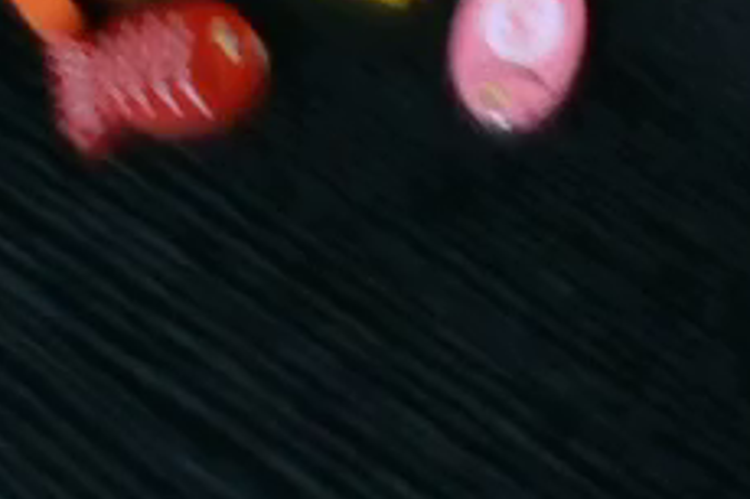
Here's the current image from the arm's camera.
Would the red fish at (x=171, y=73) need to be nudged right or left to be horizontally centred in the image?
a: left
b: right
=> b
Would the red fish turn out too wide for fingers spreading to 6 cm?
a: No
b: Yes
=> a
